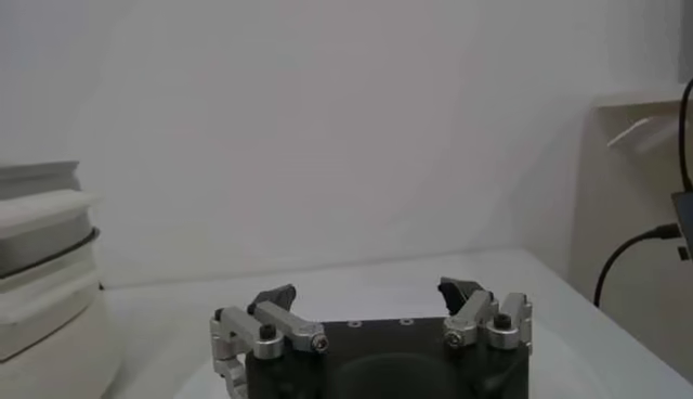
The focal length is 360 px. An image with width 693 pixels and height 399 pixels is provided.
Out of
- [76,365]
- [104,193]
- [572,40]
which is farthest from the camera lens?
[104,193]

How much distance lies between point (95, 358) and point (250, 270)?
299mm

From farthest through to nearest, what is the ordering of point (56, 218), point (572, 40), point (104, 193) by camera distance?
point (104, 193)
point (572, 40)
point (56, 218)

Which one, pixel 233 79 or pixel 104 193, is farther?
pixel 104 193

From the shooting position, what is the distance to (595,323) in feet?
1.151

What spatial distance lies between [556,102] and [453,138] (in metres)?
0.152

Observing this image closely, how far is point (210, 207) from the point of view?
23.02 inches

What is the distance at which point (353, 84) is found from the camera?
1.695 ft

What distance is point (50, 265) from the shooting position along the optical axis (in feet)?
0.898

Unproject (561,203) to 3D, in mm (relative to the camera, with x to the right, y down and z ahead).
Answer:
(328, -4, 548)

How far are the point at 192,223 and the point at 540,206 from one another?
563 mm

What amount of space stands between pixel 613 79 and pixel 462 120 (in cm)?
21.2

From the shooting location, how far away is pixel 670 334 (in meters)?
0.485

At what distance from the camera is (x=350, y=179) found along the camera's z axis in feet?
1.828

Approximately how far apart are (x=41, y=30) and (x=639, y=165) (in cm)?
87.8

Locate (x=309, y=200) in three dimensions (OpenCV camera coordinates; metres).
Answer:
(-0.064, -0.010, 0.571)

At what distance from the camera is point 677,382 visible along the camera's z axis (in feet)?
0.883

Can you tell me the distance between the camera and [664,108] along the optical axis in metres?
0.416

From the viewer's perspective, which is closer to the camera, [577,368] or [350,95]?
[577,368]

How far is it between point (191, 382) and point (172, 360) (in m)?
0.089

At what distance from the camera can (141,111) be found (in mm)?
548

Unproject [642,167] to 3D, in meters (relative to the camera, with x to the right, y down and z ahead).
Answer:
(0.397, -0.052, 0.477)

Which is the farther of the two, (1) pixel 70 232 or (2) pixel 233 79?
(2) pixel 233 79
